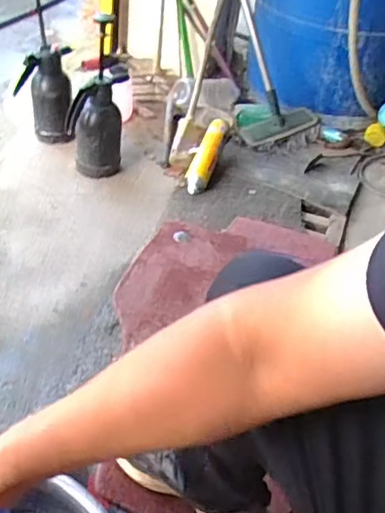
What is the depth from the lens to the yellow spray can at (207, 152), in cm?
160.1
